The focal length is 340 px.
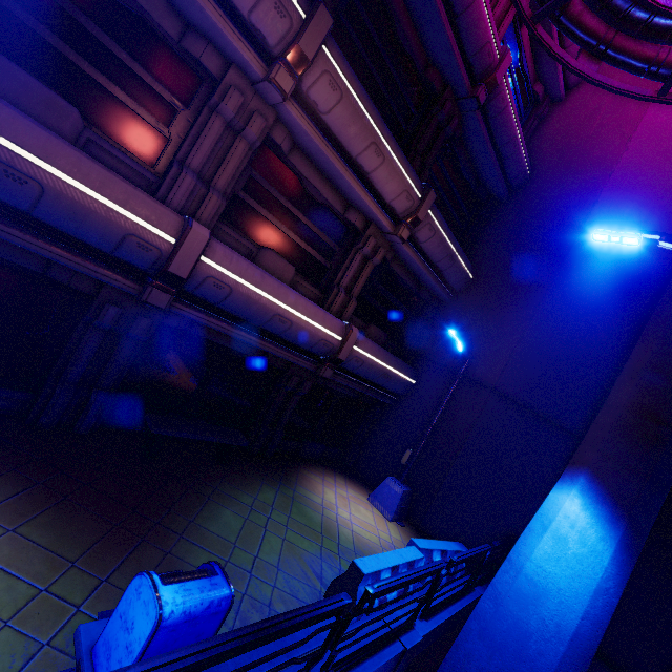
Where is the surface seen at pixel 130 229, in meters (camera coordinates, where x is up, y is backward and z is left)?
(1.73, -5.46, 3.34)

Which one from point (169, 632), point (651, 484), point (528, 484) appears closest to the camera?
point (169, 632)

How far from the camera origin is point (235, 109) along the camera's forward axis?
21.3 feet

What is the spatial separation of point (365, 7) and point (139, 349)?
954 cm

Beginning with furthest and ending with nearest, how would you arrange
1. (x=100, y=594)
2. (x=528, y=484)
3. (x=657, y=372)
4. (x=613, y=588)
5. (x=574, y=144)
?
(x=574, y=144) > (x=528, y=484) > (x=657, y=372) > (x=613, y=588) > (x=100, y=594)

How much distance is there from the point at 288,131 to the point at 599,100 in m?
12.9

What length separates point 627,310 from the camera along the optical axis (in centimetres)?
1130

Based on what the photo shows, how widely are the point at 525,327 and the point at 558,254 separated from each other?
281 cm

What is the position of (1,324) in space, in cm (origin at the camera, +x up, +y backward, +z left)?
(19, -584, 581)

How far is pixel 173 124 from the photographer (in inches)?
249

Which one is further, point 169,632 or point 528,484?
point 528,484

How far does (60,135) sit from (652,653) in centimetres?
1684

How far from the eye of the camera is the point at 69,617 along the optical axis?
12.1 ft

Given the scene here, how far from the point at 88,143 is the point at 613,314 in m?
14.8

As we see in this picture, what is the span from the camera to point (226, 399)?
933cm

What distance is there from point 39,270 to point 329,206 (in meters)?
6.47

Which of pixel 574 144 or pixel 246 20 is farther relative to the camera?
pixel 574 144

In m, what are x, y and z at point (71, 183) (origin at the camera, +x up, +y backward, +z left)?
(2.21, -4.87, 3.83)

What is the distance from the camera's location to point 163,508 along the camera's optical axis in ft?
19.5

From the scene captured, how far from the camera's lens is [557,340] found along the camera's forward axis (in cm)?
1134

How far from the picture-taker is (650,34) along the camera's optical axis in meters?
8.91

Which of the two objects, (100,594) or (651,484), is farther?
(651,484)

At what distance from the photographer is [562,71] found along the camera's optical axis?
13.1 meters
